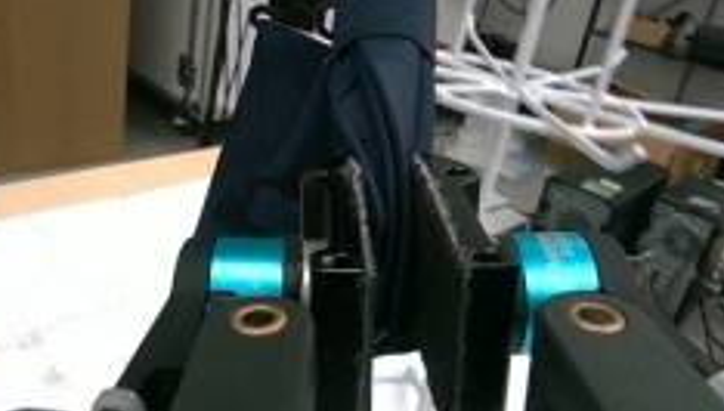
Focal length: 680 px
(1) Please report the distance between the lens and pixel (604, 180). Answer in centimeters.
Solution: 166.8
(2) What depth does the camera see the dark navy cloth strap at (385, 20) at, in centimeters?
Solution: 12.2
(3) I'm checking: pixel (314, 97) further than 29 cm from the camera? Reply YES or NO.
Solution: NO
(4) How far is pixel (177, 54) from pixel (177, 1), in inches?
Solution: 6.9
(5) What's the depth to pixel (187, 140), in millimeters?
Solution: 2273
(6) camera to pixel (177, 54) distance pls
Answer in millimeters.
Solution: 2244
